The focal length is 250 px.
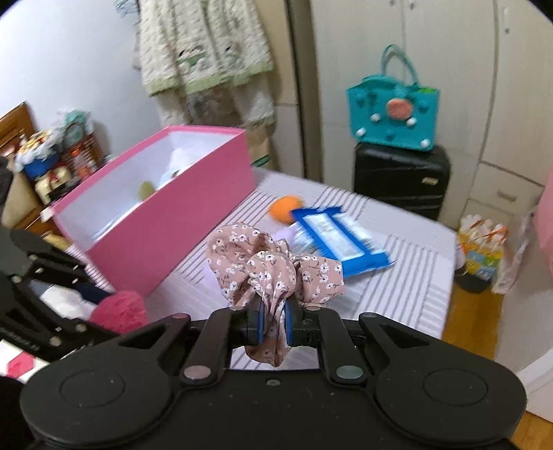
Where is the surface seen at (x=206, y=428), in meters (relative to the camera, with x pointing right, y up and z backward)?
(-0.013, -0.035, -0.039)

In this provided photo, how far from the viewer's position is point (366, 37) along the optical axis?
0.667m

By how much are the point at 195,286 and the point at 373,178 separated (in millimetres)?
743

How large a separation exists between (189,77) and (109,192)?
0.685m

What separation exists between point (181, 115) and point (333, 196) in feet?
2.745

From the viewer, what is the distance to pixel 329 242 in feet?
0.955

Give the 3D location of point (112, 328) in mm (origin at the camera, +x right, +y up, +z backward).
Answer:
(-119, -64, -157)

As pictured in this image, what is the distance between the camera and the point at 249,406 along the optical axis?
4.6 centimetres

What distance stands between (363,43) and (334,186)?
2.310 ft

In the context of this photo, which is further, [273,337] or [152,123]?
[152,123]

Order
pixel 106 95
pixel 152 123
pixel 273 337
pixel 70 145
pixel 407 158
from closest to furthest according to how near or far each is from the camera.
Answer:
pixel 273 337
pixel 407 158
pixel 70 145
pixel 106 95
pixel 152 123

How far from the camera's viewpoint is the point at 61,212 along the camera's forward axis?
319 millimetres

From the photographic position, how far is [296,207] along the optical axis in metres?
0.348

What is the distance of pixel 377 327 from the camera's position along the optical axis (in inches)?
3.28

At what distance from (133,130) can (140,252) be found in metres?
1.413

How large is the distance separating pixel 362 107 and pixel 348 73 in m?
0.222

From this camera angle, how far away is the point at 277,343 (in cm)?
12.8

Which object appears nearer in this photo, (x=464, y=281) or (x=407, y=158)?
(x=407, y=158)

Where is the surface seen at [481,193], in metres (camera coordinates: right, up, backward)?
(0.875, 0.204, -0.803)

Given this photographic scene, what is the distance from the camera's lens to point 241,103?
45.46 inches

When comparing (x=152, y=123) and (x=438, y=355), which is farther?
(x=152, y=123)

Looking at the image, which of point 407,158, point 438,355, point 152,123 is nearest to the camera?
point 438,355

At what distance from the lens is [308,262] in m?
0.155
